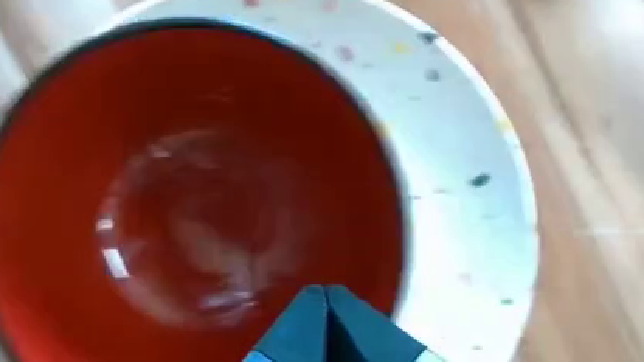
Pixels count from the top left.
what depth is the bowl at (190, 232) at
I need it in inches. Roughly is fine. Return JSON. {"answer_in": 7}
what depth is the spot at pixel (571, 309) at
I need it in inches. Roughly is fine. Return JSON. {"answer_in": 8}
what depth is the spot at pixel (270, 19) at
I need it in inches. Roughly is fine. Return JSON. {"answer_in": 8}
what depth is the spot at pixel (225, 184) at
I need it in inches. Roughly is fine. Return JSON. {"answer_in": 7}
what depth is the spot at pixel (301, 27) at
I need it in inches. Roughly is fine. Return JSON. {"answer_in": 8}
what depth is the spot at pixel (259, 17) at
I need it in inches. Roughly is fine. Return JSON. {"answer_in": 8}
